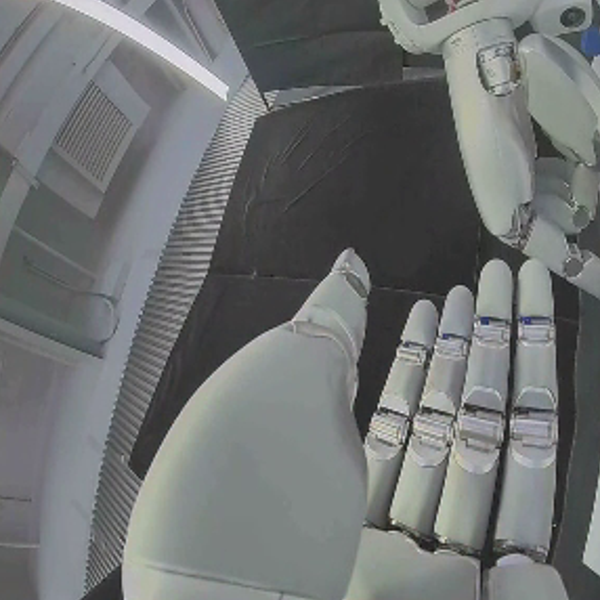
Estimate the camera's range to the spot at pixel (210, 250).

I'd estimate 130.3 centimetres.

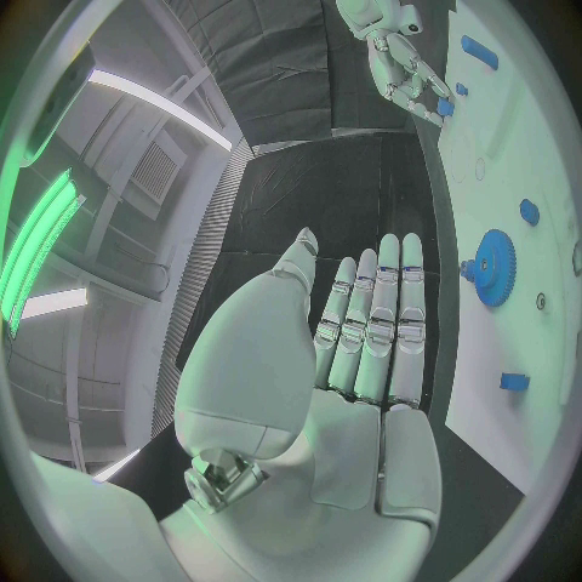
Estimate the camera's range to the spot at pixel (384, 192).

I'd estimate 68.2 centimetres.

